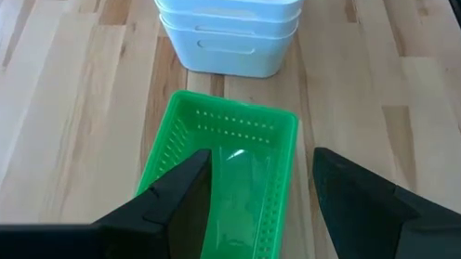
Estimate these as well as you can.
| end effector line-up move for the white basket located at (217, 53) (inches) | left 1.4, up 0.2 |
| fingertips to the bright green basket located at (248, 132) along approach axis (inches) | 6.9 |
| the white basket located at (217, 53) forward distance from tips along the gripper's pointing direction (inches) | 8.7 |
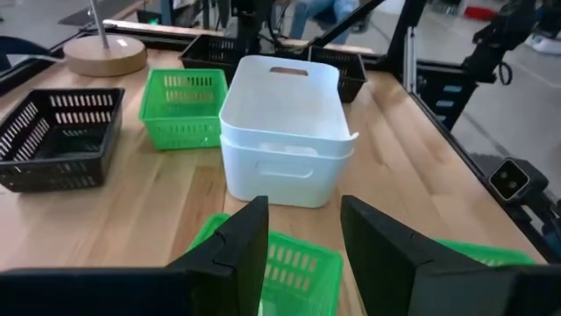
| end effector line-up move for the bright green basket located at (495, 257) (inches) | right 6.9, down 4.3 |
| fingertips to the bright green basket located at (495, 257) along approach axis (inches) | 4.2 |
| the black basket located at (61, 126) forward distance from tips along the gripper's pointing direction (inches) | 10.9 |
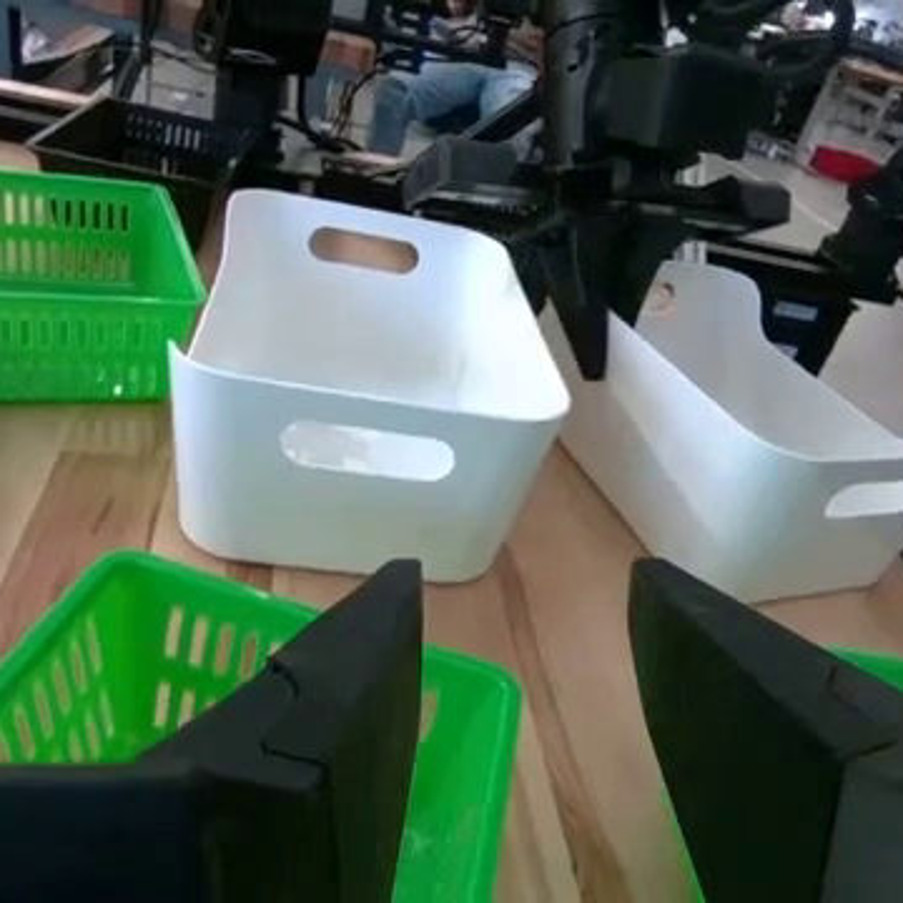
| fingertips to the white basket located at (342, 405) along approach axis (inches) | 6.0 |
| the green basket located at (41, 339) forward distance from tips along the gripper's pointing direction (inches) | 8.9 |
